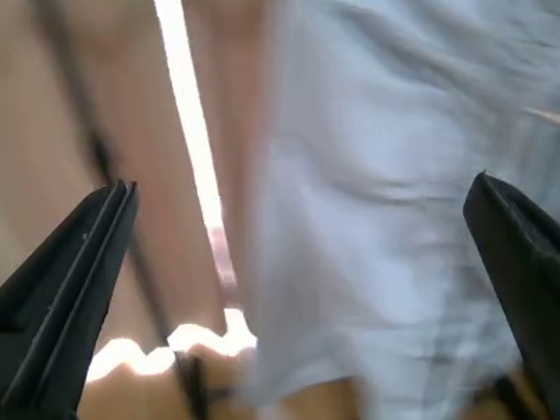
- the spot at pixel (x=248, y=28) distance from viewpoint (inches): 27.6
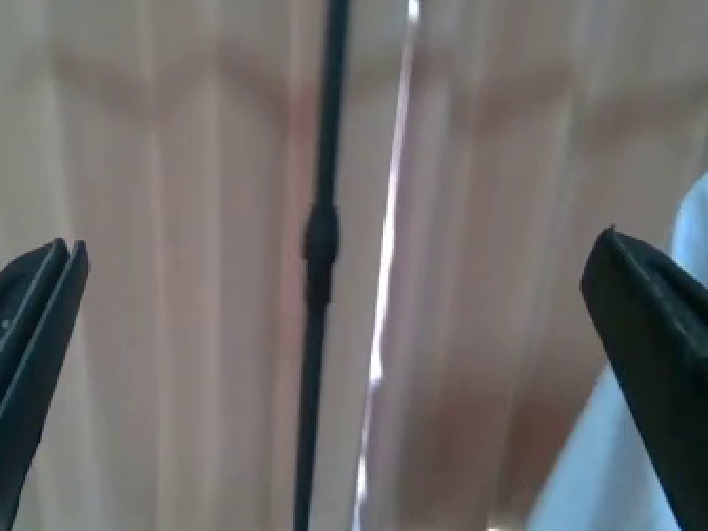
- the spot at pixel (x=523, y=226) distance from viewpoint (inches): 33.9
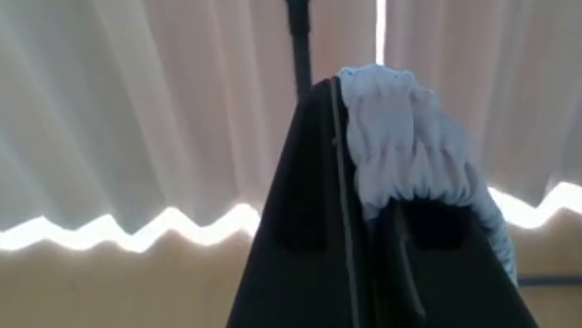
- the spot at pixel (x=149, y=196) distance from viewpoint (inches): 47.3
